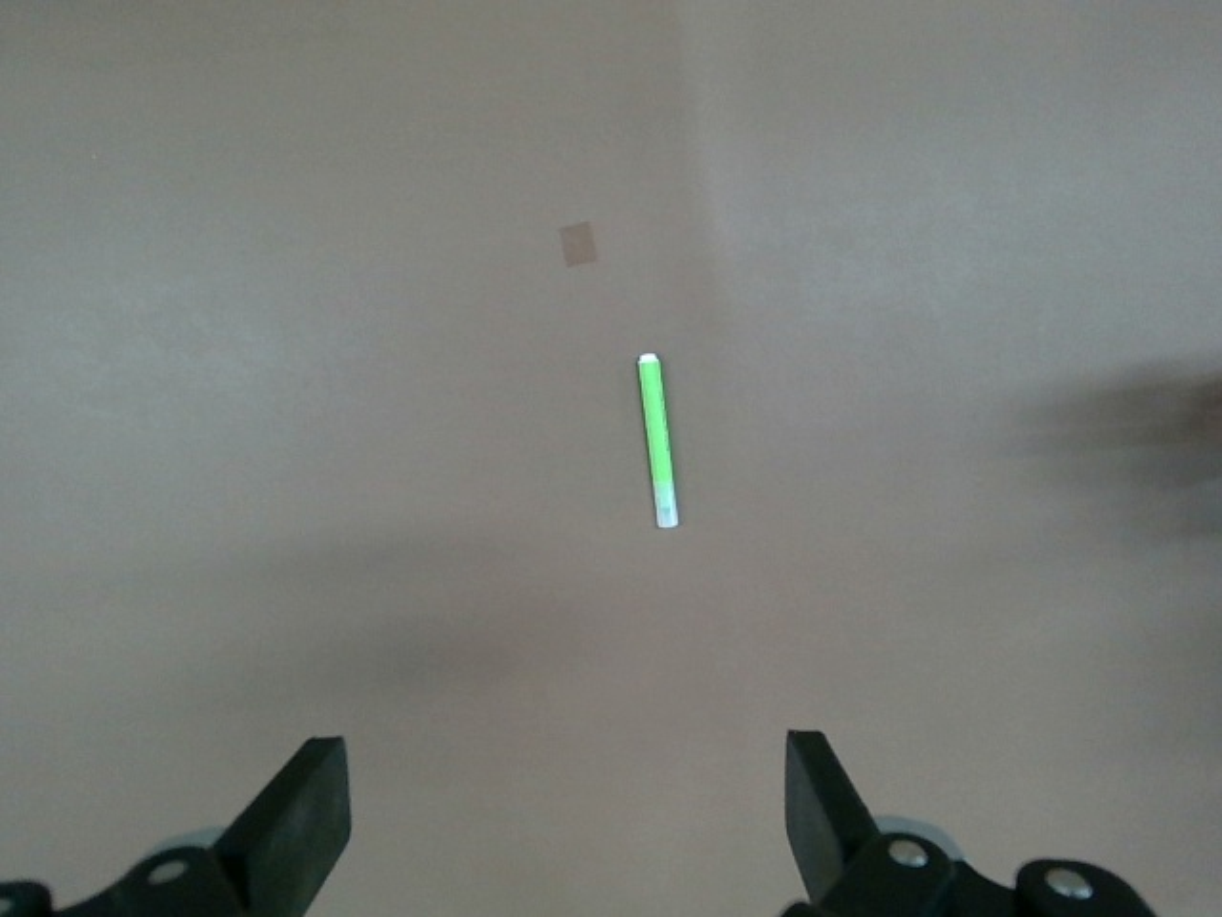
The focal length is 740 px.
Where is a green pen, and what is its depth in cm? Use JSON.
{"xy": [646, 363], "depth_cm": 55.9}
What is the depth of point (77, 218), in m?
0.561
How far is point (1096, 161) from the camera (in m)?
0.539
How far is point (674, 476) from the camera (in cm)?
57.3
